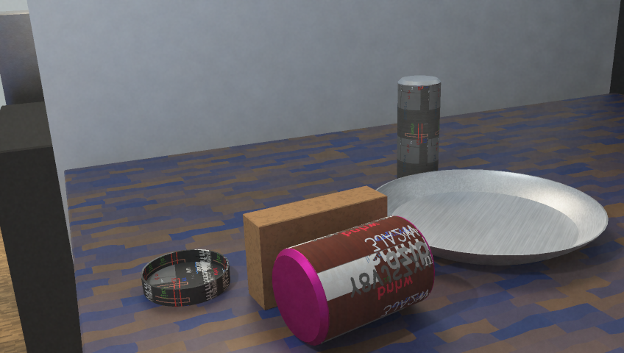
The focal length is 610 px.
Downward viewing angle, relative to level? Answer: 19°
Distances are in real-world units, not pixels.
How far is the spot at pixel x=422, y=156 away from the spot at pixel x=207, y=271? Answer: 32.7 cm
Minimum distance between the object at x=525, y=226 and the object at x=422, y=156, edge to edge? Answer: 1.6 cm
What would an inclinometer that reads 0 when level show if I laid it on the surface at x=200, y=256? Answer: 89°
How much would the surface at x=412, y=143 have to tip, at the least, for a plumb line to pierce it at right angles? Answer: 90°
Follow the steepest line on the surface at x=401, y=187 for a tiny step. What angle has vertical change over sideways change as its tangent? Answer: 43°
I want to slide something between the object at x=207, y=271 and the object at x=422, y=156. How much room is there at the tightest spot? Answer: 30.0 cm
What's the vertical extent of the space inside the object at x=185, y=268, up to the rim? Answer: 1.2 cm
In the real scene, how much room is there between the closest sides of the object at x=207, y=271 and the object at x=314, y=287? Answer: 6.8 cm
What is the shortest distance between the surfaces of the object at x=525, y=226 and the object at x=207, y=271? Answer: 15.3 cm
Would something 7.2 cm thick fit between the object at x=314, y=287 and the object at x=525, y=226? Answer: no
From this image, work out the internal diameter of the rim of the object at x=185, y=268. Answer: 7.5 cm
